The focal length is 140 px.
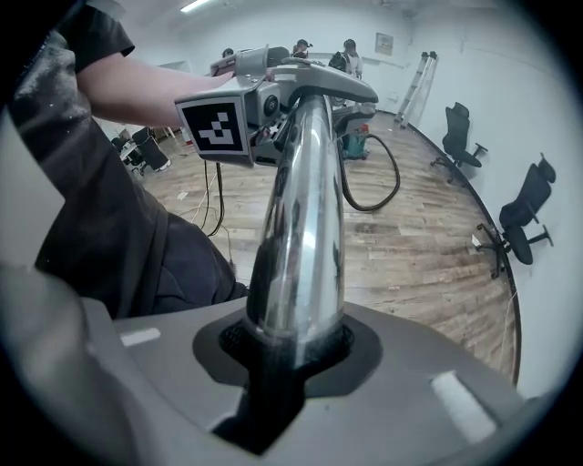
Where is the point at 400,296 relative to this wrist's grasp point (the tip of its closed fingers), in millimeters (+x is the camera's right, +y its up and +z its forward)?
(734, -403, 605)

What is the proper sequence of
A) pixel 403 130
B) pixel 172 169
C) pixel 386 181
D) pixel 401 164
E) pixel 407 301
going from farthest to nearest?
pixel 403 130
pixel 172 169
pixel 401 164
pixel 386 181
pixel 407 301

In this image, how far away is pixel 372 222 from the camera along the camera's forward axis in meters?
1.034

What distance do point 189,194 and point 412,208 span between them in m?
2.456

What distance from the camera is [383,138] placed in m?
1.884

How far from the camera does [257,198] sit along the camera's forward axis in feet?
4.180

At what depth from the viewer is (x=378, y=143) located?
1.766m

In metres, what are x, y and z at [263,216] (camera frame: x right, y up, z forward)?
(-0.227, 0.097, 1.153)

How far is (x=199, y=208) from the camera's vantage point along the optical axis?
127.9 cm

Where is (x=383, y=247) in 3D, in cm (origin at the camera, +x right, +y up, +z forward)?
(69.4, -14.7, 91.4)

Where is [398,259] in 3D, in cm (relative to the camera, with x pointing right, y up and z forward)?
(79.2, -23.7, 84.4)

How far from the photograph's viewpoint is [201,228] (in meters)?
1.139

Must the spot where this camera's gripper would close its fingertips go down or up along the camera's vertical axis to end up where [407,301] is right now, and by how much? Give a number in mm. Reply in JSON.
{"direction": "down", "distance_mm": 440}

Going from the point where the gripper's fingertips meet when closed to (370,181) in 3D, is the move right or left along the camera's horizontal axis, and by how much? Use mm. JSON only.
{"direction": "right", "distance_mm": 850}

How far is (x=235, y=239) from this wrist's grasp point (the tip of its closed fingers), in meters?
1.038

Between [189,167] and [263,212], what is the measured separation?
1760 mm

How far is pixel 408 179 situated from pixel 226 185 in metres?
2.134

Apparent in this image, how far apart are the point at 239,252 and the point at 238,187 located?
0.752 m

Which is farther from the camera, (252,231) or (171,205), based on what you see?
(171,205)

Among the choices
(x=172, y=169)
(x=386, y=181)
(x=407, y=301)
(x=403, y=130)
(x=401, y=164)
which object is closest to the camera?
(x=407, y=301)

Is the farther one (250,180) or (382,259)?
(250,180)

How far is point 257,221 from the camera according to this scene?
1128 millimetres

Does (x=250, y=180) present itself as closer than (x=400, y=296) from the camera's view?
No

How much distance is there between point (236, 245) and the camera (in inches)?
40.27

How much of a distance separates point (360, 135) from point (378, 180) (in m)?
0.541

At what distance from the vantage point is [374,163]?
57.85 inches

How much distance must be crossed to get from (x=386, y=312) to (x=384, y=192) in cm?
108.3
